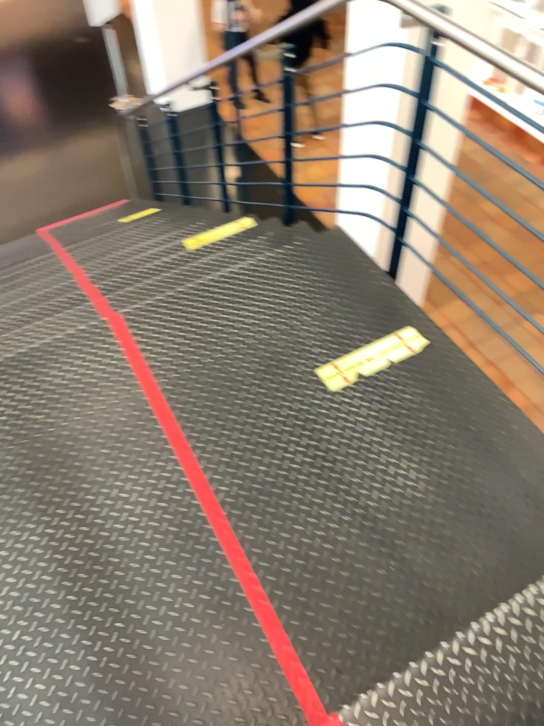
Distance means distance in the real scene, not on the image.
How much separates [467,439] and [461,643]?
2.20ft

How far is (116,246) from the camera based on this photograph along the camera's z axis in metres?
3.66

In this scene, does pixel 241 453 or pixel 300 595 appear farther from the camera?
pixel 241 453

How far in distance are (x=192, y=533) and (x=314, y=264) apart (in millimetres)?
1184

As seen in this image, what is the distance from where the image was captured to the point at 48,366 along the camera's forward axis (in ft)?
7.23

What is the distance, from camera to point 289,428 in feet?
6.38

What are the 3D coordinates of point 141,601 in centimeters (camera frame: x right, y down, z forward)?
(-34, 66, 162)

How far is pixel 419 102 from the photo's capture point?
6.35 ft

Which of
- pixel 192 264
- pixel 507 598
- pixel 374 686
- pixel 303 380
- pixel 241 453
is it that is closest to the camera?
pixel 374 686

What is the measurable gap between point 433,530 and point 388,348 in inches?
26.3

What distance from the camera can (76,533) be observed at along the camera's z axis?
174 centimetres

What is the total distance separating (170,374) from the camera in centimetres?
210

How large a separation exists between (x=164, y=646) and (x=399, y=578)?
2.10ft

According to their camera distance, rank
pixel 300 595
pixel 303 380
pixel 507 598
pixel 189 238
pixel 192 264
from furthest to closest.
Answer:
pixel 189 238 → pixel 192 264 → pixel 303 380 → pixel 300 595 → pixel 507 598

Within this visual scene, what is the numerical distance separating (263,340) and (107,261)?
4.72ft

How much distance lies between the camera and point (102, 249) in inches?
143

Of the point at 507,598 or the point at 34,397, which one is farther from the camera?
the point at 34,397

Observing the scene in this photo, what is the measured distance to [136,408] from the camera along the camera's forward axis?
2.02 m

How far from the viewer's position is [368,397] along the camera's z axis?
79.1 inches

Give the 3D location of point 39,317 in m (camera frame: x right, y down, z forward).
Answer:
(-1.09, -0.18, 2.85)

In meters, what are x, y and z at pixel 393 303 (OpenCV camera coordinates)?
(0.46, -0.19, 2.24)

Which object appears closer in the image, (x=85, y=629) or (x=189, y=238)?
(x=85, y=629)

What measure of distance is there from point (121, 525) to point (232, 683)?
0.53 meters
